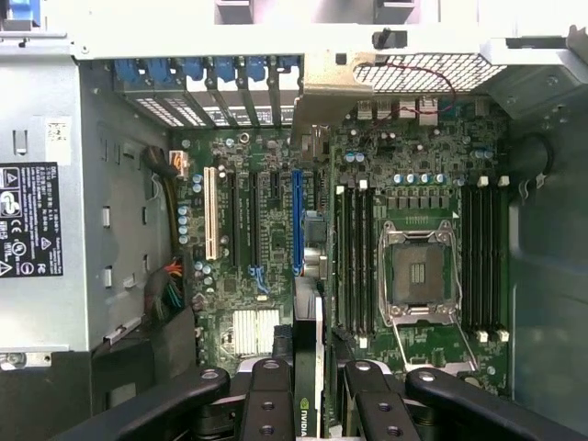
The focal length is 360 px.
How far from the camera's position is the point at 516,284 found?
0.344 meters

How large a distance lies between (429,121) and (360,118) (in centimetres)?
6.1

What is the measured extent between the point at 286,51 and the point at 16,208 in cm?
17.4

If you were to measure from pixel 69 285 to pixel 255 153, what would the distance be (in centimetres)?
19.9

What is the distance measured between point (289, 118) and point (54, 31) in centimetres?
17.6

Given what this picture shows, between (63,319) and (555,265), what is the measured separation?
0.356 m

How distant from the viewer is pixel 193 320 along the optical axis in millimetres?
325

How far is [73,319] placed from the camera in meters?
0.204

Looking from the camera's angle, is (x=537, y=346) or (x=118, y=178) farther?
(x=537, y=346)

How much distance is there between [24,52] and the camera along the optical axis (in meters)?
0.196

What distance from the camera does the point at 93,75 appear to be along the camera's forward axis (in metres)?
0.215

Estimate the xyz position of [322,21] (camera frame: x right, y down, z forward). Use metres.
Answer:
(0.029, -0.203, 0.359)

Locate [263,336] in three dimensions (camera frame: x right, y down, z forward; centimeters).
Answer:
(-2.9, 10.7, 34.6)

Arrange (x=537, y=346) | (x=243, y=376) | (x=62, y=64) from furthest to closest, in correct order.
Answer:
1. (x=537, y=346)
2. (x=62, y=64)
3. (x=243, y=376)

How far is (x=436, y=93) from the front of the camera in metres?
0.311

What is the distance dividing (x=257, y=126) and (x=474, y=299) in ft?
0.878

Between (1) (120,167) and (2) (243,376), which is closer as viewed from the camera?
(2) (243,376)

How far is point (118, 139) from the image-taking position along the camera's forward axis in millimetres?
246

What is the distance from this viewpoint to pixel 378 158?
1.144 feet

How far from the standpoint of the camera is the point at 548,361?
30.2 centimetres

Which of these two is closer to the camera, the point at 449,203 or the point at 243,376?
the point at 243,376

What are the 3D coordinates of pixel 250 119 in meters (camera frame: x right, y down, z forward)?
(-0.038, -0.093, 0.321)

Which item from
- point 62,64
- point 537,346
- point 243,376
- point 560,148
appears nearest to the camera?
point 243,376
